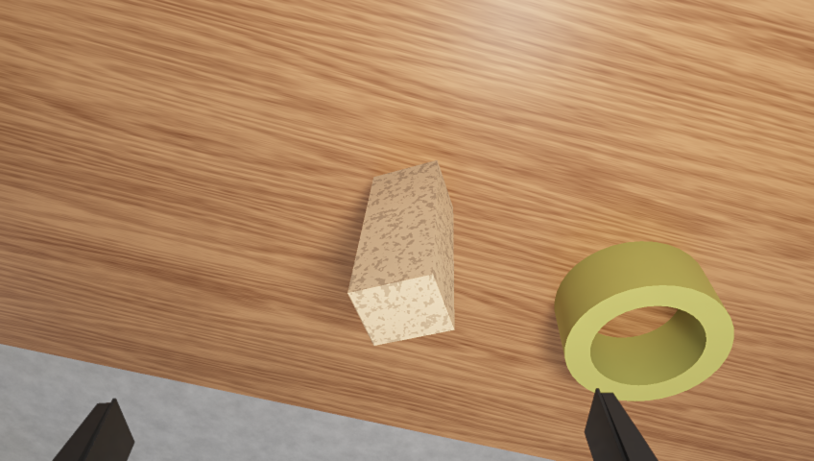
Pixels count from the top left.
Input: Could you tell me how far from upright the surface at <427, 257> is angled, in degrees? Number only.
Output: 0
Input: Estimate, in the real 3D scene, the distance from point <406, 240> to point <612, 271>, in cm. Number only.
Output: 16.0
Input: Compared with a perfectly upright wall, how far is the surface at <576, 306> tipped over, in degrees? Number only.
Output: 0
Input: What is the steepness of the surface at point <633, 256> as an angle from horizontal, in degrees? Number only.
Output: 90
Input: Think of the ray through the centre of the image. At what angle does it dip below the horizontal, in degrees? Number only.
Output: 56
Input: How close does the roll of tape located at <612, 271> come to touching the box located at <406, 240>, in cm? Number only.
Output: 10.1
